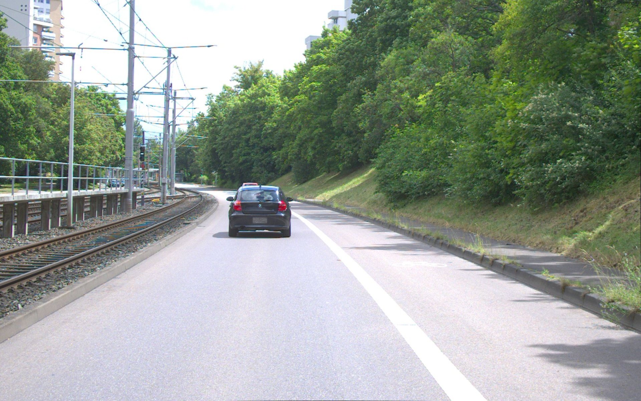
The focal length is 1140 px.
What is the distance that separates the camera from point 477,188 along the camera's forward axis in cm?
3693

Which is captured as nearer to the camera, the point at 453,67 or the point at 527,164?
the point at 527,164

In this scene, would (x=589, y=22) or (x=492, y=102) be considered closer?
(x=589, y=22)

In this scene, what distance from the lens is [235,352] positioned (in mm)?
10234

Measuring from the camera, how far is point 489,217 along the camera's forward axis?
33126mm

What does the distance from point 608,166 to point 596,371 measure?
637 inches

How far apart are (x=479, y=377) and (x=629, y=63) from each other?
1979 cm

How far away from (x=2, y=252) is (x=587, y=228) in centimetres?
1210

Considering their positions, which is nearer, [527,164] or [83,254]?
[83,254]

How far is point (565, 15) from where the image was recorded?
1101 inches

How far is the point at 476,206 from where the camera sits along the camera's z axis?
36.7 metres

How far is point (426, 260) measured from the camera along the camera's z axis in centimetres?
2232

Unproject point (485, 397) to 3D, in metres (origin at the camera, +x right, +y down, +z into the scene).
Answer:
(1.20, 1.42, 8.16)

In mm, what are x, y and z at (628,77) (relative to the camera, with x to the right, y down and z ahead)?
(6866, -2609, 25328)

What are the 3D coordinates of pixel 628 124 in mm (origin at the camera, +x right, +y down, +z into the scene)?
(6939, -1598, 25604)

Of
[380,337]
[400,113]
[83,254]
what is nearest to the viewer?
[380,337]

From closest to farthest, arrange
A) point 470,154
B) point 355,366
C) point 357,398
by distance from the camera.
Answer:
point 357,398, point 355,366, point 470,154

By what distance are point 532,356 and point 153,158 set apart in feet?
178

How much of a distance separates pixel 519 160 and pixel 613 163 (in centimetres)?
343

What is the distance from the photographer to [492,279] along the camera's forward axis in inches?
716

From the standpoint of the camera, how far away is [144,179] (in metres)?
54.5

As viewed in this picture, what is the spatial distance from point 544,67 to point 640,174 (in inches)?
429

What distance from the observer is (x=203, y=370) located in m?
9.20
